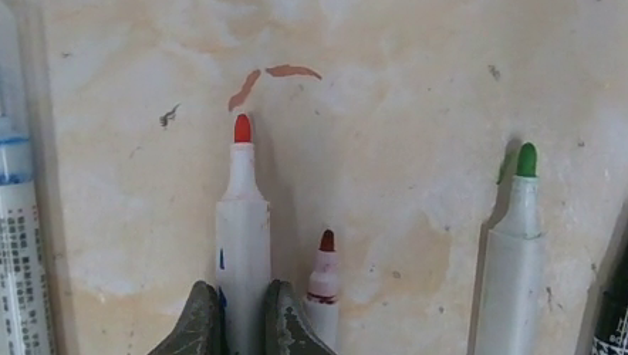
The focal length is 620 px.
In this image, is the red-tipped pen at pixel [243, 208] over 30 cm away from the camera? No
